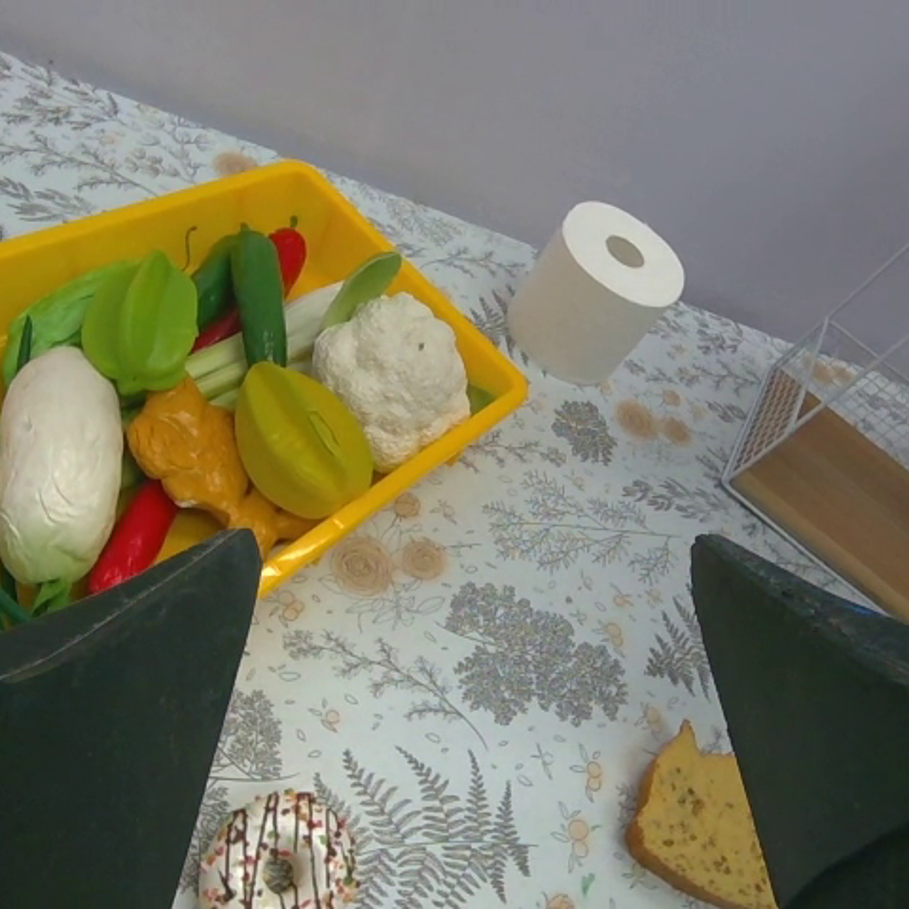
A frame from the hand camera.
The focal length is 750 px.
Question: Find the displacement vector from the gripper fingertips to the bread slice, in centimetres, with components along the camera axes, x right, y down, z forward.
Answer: (13.2, 19.3, 27.9)

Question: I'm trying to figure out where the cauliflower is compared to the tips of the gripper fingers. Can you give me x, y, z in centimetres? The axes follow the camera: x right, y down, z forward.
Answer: (-5.0, -6.8, 28.7)

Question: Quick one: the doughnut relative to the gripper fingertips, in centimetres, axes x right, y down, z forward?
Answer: (-9.0, 16.3, 18.3)

